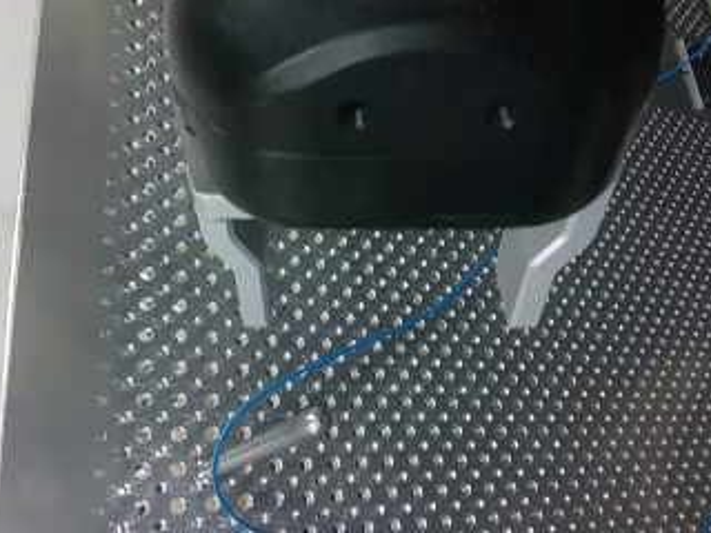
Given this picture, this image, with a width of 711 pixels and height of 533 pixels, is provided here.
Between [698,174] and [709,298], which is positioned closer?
[709,298]

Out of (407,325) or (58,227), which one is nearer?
(58,227)

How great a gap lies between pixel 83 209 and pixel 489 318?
31.1 cm

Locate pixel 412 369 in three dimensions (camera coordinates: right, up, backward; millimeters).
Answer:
(41, -74, -485)

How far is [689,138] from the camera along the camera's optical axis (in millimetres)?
771

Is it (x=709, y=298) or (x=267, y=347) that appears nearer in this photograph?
(x=267, y=347)

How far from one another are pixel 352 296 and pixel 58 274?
195 mm

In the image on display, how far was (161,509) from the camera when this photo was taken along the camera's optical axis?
37.3 cm

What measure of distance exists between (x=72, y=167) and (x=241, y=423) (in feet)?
0.630

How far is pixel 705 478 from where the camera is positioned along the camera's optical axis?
1.918ft

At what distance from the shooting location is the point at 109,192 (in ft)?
1.406

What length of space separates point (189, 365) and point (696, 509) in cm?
44.0

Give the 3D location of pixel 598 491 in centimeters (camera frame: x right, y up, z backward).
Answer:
(18.8, -17.5, -52.5)

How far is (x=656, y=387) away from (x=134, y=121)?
18.98 inches

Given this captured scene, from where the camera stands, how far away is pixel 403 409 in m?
0.470

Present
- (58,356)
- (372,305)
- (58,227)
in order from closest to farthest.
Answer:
(58,356)
(58,227)
(372,305)

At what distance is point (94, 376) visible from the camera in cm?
38.2

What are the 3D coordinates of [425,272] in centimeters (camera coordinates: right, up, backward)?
(5.4, -0.4, -52.4)

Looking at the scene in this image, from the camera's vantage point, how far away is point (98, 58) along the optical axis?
0.460m

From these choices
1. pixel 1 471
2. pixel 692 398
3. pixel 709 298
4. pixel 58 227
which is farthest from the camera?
pixel 709 298

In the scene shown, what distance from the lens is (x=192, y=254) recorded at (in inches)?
17.26

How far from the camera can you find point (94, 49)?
1.512ft

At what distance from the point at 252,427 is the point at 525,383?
0.229 m
